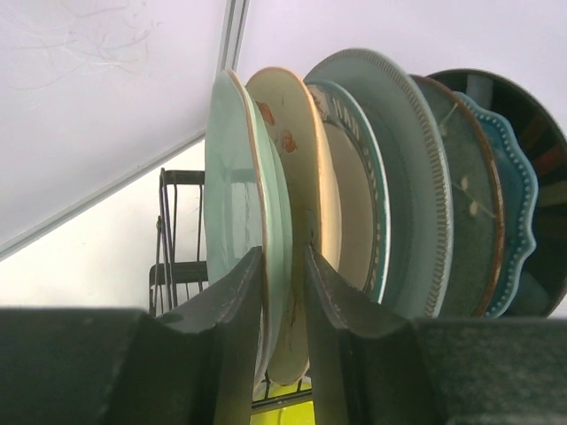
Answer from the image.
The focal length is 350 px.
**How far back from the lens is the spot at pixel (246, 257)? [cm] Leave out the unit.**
13.1

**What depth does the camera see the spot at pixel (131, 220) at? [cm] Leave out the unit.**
55.9

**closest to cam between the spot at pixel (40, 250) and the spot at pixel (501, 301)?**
spot at pixel (501, 301)

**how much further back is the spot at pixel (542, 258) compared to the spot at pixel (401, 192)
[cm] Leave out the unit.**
2.7

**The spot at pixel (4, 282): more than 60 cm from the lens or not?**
No

